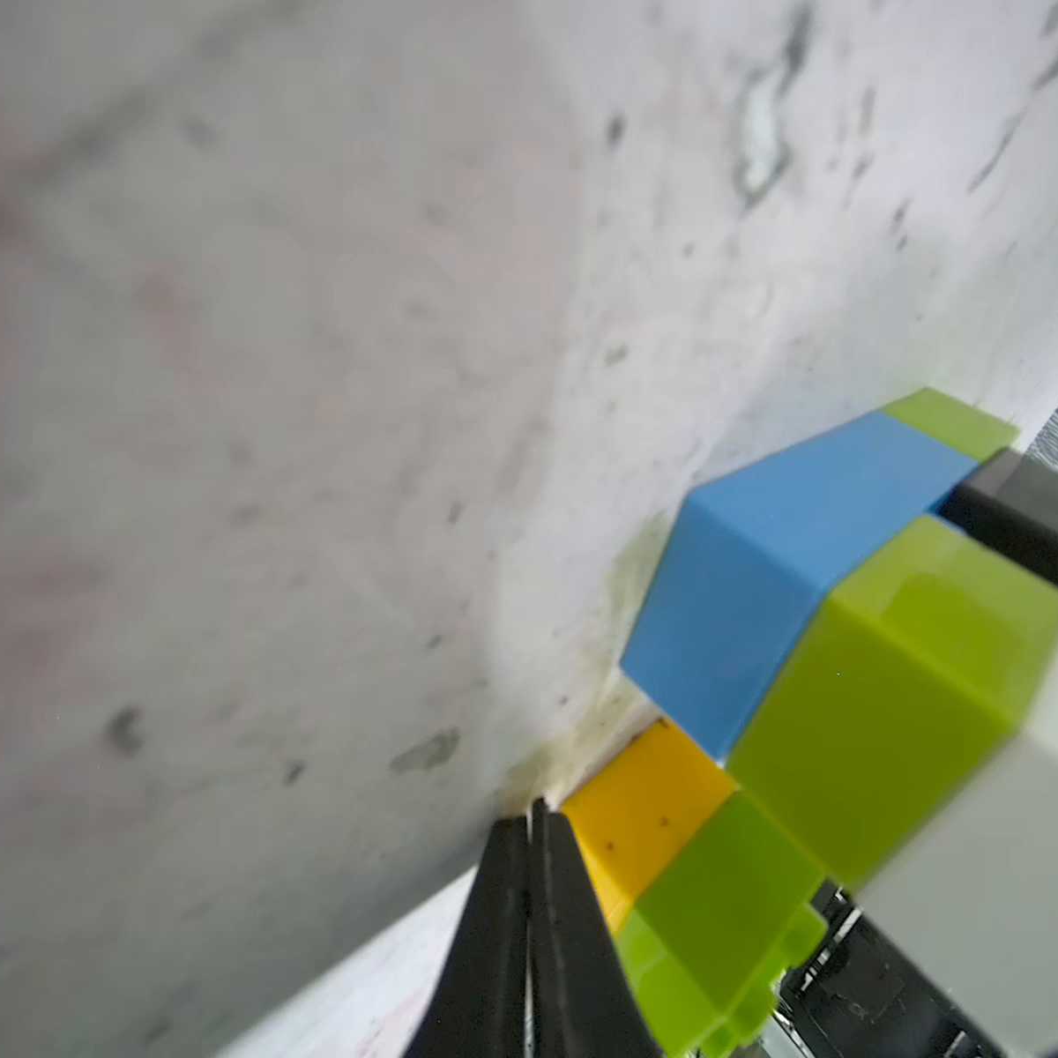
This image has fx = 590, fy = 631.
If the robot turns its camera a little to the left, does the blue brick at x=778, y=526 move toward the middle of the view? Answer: no
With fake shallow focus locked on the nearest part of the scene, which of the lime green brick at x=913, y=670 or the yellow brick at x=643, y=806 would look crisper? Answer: the lime green brick
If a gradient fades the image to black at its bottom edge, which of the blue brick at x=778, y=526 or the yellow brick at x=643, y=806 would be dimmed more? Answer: the yellow brick
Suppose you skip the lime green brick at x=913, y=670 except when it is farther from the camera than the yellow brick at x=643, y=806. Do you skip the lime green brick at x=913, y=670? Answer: yes
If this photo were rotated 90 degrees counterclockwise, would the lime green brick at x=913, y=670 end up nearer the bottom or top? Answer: top
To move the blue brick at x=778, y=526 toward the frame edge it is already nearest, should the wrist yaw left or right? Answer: left
